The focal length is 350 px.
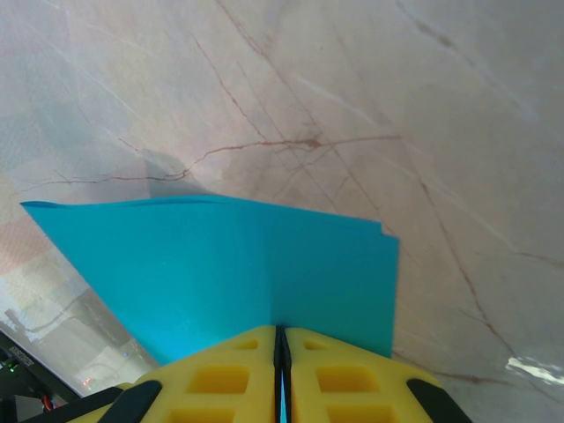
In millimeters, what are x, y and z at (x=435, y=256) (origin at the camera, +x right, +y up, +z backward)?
(26, -7, -57)

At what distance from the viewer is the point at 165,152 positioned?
0.264 ft

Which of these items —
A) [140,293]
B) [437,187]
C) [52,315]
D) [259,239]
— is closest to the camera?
[437,187]

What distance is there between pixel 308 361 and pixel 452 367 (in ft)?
0.091

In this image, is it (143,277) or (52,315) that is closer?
(143,277)

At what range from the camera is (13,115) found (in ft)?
0.370

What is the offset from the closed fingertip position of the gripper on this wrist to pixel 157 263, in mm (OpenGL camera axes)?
(-38, 20, -12)

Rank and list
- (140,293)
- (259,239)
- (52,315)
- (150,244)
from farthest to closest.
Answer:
(52,315), (140,293), (150,244), (259,239)

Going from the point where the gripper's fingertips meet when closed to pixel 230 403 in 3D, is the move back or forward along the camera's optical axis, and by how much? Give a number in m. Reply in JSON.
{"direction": "back", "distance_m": 0.036}

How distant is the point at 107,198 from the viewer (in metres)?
0.107

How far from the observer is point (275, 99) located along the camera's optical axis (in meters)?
0.058

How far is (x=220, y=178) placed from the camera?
0.075 m

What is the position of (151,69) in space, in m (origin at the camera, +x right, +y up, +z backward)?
(-0.026, 0.029, -0.070)

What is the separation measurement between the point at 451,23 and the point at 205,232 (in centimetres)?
6.5

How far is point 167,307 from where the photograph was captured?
0.116 meters

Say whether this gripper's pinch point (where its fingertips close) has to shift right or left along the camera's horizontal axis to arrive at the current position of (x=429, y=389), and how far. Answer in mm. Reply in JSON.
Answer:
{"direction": "right", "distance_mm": 25}

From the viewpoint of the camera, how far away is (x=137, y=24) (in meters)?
0.066

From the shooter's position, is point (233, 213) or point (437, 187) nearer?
point (437, 187)

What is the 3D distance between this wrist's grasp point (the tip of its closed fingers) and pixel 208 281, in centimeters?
2.6

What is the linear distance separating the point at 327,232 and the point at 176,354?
100 mm

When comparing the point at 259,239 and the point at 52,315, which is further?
the point at 52,315

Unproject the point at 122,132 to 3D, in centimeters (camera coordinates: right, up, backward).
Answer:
(-3.9, 2.0, -8.6)

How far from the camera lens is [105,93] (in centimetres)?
8.2

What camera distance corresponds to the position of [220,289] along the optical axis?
0.310 feet

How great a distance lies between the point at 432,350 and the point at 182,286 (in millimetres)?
70

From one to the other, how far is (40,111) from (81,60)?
0.034 metres

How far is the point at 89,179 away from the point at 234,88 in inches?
2.72
